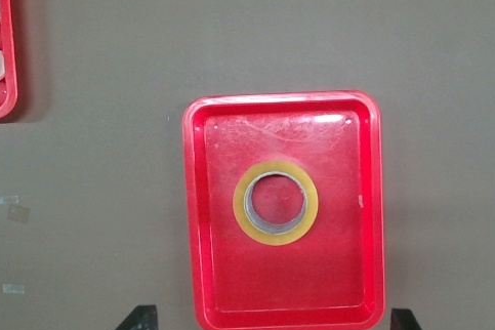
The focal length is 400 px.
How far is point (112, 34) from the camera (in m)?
0.551
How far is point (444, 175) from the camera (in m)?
0.567
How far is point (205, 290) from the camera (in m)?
0.557
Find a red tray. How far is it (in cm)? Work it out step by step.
Position in the image: (295, 266)
Edges: (188, 218), (381, 209)
Size in pixels = √((381 − 188)² + (218 − 209)²) = 193 px
Actual size ≈ 26.5 cm
Distance = focal length × actual size ÷ size in pixels = 400 × 26.5 ÷ 193 = 54.9 cm
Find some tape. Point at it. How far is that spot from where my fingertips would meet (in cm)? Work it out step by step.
Where the fingertips would meet: at (277, 318), depth ≈ 16.4 cm
Tape: at (273, 234), depth ≈ 52.4 cm
Forward = object depth − fingertip depth = 52.4 − 16.4 = 36.0 cm
Right of the fingertips ≈ -3.0 cm
Down from the fingertips ≈ 2.0 cm
Straight-line distance = √(forward² + right² + down²) = √(36.0² + (-3.0)² + 2.0²) = 36.2 cm
